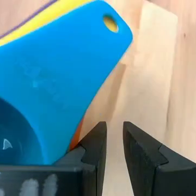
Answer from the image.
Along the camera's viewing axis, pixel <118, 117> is 6 inches out.
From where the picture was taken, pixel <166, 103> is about 7 inches away.
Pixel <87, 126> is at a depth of 5 inches.
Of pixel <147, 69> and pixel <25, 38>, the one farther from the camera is pixel <147, 69>.
